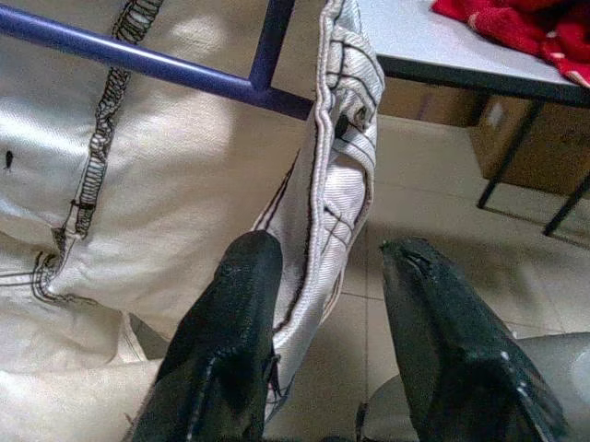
* **proximity winner the spot at (477,331) vs the spot at (118,101):** the spot at (477,331)
* **proximity winner the spot at (339,234) vs the spot at (442,382):** the spot at (442,382)
* **proximity winner the spot at (25,36) vs the spot at (502,333):** the spot at (502,333)
* **the spot at (266,355) depth from viewpoint:** 7.1 cm
* **the spot at (25,36) / the spot at (266,355) distance:** 12.8 cm
